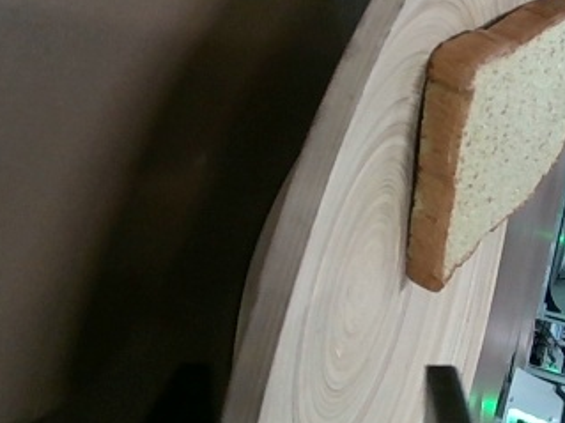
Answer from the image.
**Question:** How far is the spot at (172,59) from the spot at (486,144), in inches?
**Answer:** 6.8 inches or so.

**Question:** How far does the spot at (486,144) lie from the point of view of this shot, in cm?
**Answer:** Its depth is about 27.8 centimeters.

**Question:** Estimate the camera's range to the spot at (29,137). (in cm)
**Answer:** It's roughly 11.7 centimeters from the lens.

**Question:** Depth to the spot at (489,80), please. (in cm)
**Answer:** I'd say 25.4 centimeters.

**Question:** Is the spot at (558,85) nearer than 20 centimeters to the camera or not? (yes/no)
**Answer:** No.

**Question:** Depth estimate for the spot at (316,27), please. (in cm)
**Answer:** About 20.1 centimeters from the camera.

